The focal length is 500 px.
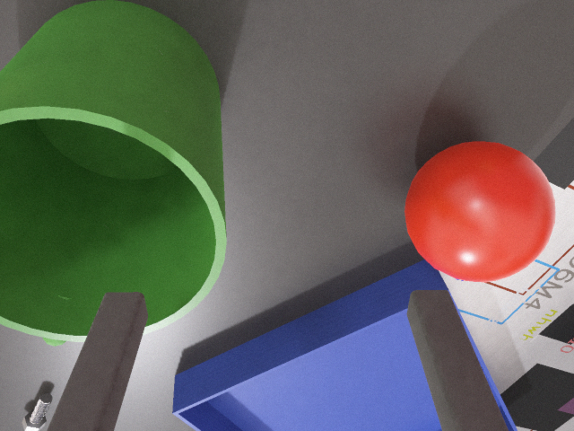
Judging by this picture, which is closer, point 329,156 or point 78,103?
point 78,103

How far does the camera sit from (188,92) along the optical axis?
0.524 feet

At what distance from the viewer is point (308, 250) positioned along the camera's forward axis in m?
0.283

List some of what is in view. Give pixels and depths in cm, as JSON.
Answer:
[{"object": "bolt", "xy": [38, 414], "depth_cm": 32.5}, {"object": "ball", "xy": [480, 211], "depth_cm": 20.5}, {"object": "mug", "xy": [106, 180], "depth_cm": 23.1}, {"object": "tray", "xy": [329, 378], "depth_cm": 35.4}]

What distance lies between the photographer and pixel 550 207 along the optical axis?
8.36 inches

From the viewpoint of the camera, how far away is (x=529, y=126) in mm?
252

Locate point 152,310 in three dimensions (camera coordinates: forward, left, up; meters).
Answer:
(0.167, 0.045, -0.032)

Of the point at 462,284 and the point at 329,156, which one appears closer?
the point at 329,156

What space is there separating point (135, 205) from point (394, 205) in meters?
0.136

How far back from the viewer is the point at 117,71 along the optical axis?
0.139 metres

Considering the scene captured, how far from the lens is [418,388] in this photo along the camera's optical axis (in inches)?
14.79

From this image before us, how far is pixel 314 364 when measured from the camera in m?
0.342

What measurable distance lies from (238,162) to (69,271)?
0.314ft

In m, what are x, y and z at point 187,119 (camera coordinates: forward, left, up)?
(0.145, 0.029, 0.028)

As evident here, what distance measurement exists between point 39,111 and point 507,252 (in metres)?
0.181

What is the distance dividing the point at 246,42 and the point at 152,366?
8.68 inches

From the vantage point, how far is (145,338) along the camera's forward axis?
1.016 feet

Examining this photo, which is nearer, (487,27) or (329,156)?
(487,27)
